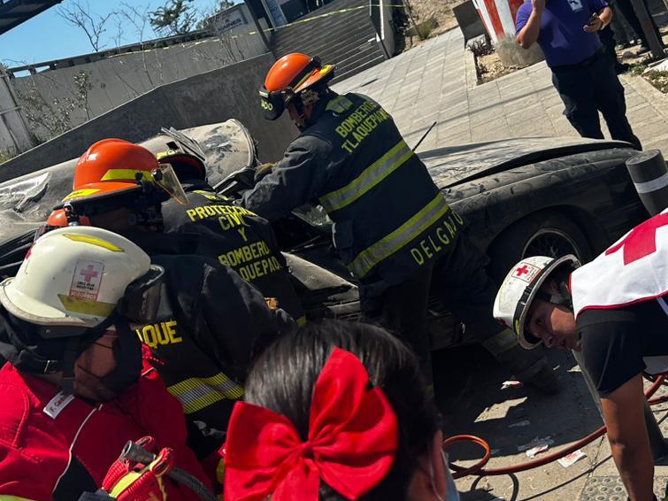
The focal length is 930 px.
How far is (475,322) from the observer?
461 centimetres

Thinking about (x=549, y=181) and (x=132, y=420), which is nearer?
(x=132, y=420)

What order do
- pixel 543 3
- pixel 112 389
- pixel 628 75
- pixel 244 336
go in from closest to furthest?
pixel 112 389 → pixel 244 336 → pixel 543 3 → pixel 628 75

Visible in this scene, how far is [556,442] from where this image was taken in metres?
4.28

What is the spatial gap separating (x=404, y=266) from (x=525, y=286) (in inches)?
69.0

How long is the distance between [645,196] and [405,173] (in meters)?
1.22

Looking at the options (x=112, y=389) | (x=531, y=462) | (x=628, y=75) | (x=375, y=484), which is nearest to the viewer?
(x=375, y=484)

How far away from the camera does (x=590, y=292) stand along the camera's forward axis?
250cm

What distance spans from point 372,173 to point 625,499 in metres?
1.74

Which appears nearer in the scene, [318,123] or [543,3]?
[318,123]

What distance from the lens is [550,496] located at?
3.92 m

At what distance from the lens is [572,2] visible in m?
6.77

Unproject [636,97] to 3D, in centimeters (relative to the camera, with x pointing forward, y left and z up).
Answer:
(962, -311, 157)

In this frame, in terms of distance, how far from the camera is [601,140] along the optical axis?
5881 mm

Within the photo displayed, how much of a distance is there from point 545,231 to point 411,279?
3.23ft

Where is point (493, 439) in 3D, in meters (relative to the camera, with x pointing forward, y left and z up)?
(4.56, -0.76, -0.89)

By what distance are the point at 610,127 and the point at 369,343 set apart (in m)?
6.12

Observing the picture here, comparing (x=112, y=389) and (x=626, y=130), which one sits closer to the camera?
(x=112, y=389)

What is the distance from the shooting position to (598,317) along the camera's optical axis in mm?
2468

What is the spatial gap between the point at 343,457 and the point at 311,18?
28091 millimetres

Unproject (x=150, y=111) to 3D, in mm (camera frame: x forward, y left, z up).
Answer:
(11101, 2204, 1666)

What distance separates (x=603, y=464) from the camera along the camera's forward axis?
3.94 metres

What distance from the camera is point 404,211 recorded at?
14.4 feet
